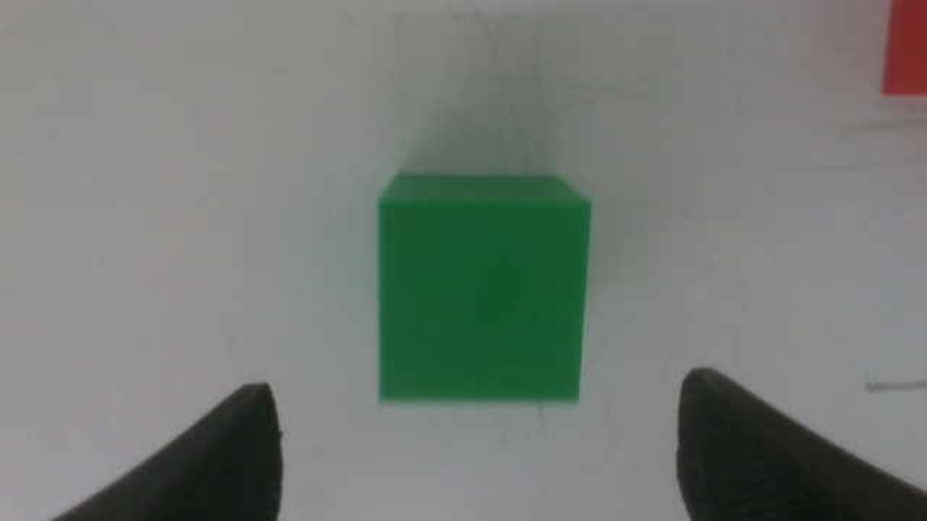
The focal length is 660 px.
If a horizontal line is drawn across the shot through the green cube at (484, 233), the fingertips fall below it.
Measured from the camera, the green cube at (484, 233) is 15.2 centimeters away.
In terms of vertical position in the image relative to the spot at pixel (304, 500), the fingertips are further up.
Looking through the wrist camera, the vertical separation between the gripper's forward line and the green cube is 2.3 centimeters up.
